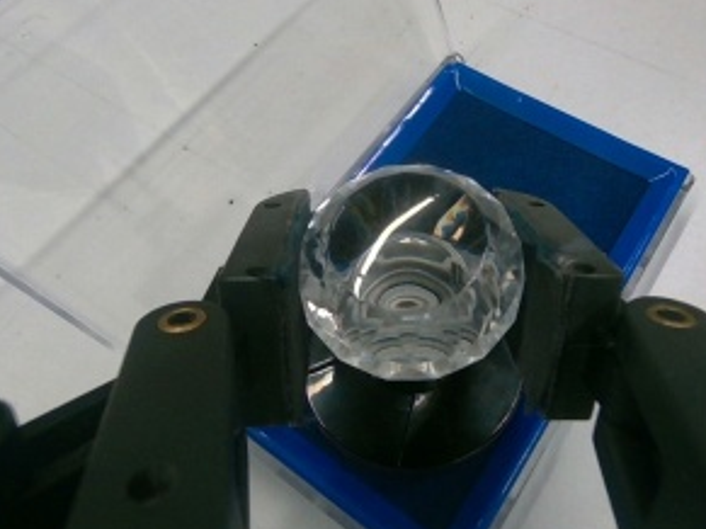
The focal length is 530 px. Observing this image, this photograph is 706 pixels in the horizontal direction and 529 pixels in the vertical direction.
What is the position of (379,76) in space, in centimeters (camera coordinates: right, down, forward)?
(1.0, -7.0, 19.6)

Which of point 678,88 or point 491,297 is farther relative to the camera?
point 678,88

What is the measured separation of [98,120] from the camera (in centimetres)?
19.8

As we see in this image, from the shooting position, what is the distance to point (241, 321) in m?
0.082

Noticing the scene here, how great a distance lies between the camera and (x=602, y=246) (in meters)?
0.144

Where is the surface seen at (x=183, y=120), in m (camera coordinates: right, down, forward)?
(-0.062, -0.053, 0.194)

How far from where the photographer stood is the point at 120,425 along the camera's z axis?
5.9cm

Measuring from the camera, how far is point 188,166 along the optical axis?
0.185 meters

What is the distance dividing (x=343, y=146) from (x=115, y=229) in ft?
0.266

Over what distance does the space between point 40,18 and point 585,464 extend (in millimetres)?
263

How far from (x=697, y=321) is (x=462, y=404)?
0.166 ft

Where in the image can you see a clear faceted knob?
(413, 272)

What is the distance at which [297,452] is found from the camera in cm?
12.6

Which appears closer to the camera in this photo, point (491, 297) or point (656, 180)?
point (491, 297)

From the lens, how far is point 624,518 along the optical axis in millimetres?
71

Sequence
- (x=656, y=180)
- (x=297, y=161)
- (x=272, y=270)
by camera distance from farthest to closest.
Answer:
1. (x=297, y=161)
2. (x=656, y=180)
3. (x=272, y=270)

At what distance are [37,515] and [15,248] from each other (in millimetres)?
138

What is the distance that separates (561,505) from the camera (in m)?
0.130
